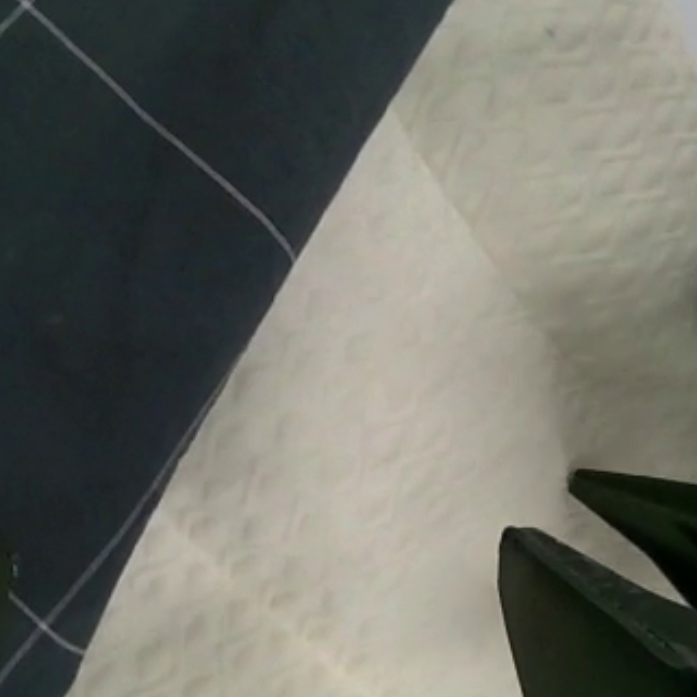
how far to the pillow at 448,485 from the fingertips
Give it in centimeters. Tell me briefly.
My estimate: 11.6 centimetres.
